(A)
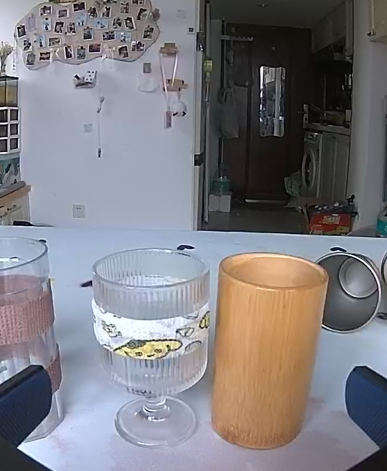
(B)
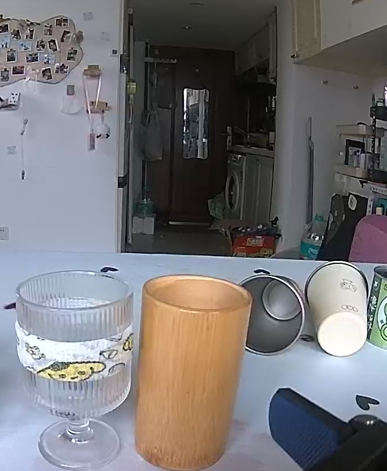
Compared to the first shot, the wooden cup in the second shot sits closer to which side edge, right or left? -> left
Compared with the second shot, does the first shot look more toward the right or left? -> left
